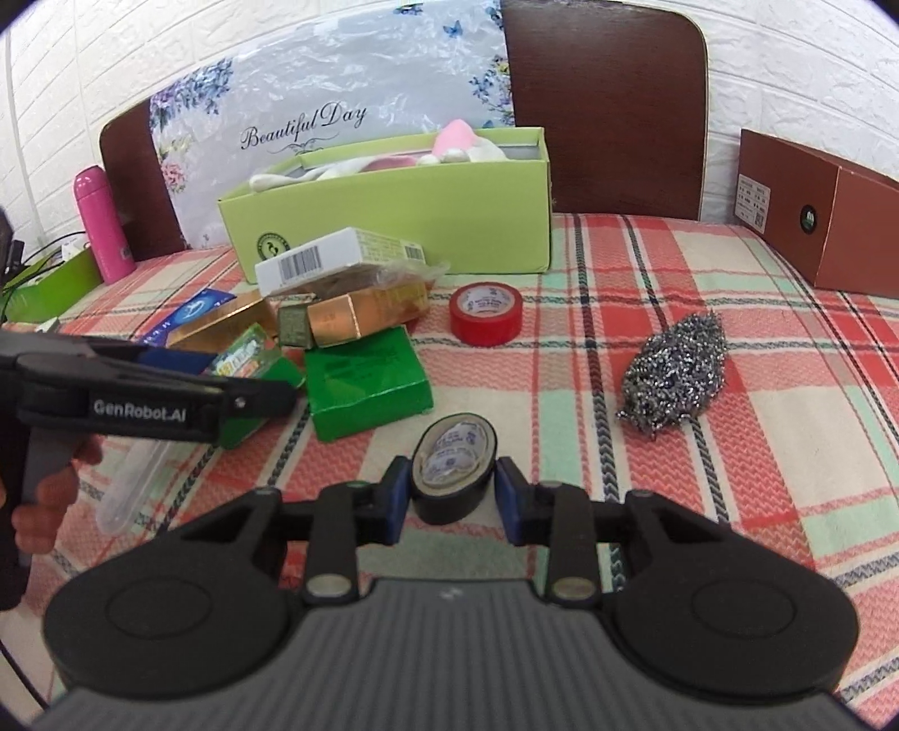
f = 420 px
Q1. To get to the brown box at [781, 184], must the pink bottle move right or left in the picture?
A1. right

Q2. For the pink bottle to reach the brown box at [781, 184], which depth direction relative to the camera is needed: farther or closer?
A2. closer

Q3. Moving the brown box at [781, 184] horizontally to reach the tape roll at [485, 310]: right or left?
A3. left

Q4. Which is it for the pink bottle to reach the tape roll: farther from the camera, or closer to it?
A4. closer

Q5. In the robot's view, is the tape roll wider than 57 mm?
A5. nope

